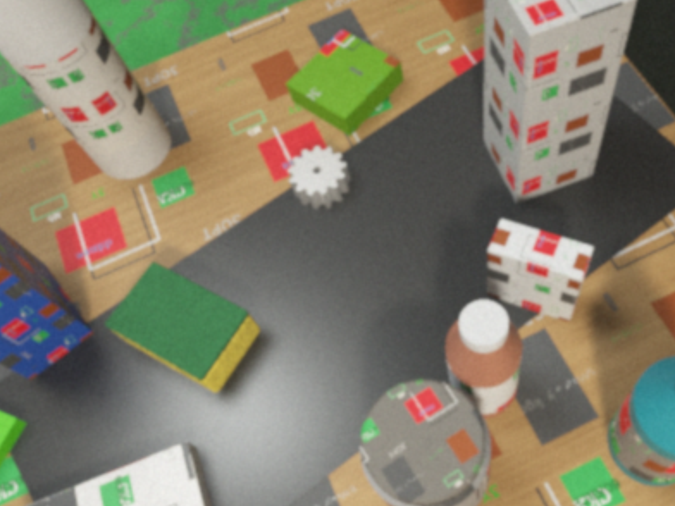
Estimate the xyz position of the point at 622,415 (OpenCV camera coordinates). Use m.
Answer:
(0.191, 0.109, 0.430)

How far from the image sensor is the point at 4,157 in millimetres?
733

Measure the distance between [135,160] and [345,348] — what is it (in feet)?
0.910

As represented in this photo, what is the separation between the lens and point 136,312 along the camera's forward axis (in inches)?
22.44

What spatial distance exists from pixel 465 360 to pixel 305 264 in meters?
0.219

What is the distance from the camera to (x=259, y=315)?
0.590 metres

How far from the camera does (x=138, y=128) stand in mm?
650

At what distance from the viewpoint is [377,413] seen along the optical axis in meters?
0.424

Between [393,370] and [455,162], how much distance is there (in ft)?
0.682

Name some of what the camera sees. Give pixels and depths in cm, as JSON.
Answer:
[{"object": "gear", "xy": [319, 178], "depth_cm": 61.9}, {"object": "jar", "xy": [426, 451], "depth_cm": 40.6}]

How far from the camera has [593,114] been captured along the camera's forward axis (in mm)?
517

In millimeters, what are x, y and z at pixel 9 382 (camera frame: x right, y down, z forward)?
(-278, 113, 605)

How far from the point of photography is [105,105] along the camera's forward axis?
61.2 cm

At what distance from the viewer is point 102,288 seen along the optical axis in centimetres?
63.5

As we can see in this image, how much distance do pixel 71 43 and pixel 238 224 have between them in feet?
0.628
